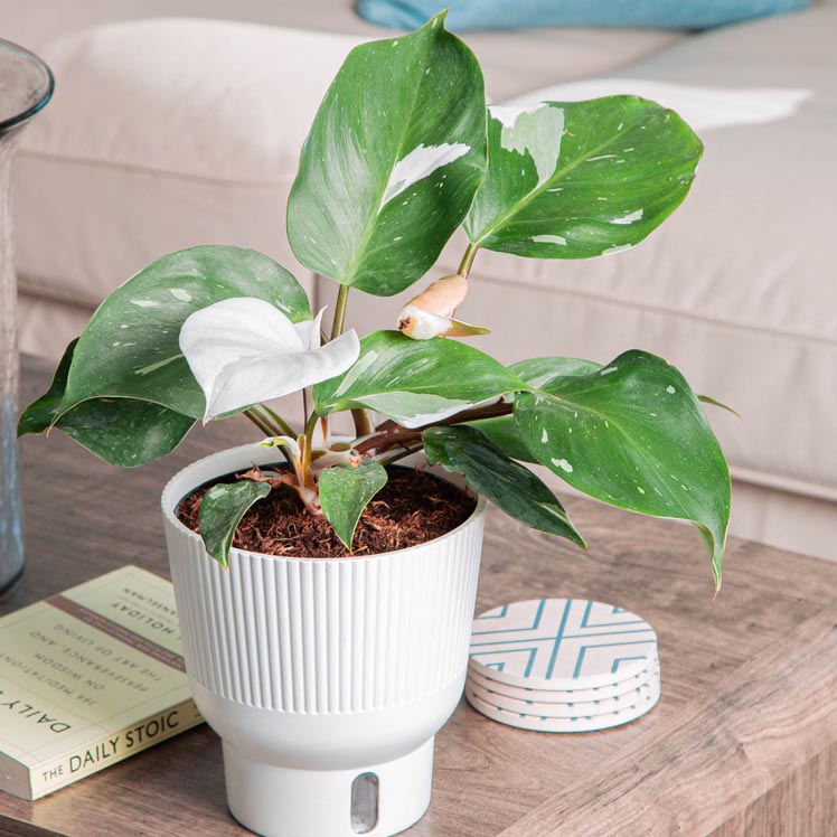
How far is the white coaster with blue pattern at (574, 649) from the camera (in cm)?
174.1
